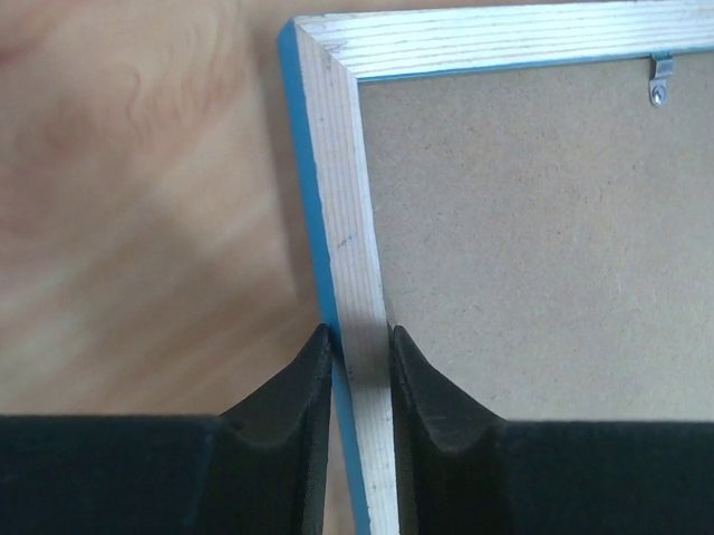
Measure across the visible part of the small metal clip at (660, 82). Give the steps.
True size ≈ 1.7 cm
Edges: (658, 106), (663, 55)
Apparent size = √((663 − 658)² + (106 − 55)²) = 51 px
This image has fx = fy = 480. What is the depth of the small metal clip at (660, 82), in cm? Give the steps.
Depth = focal length × true size ÷ apparent size = 480 × 1.7 ÷ 51 = 16.0 cm
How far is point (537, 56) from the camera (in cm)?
14.7
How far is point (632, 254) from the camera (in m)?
0.181
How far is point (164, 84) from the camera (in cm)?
12.1
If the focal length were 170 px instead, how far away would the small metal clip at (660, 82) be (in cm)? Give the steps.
Depth = focal length × true size ÷ apparent size = 170 × 1.7 ÷ 51 = 5.7 cm
